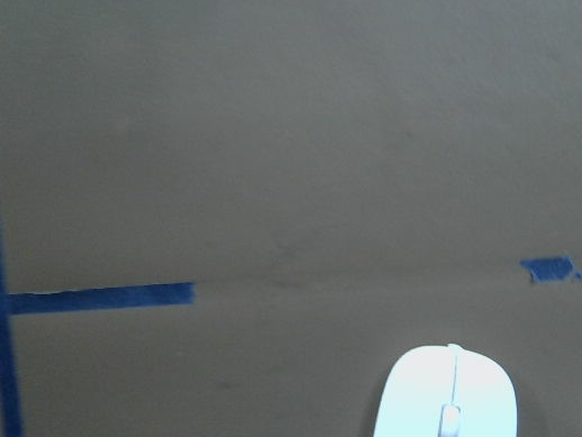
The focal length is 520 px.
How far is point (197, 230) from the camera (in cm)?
23.2
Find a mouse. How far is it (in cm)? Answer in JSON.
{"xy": [445, 391], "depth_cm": 21.5}
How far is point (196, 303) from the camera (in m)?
0.234
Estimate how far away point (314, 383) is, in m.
0.233
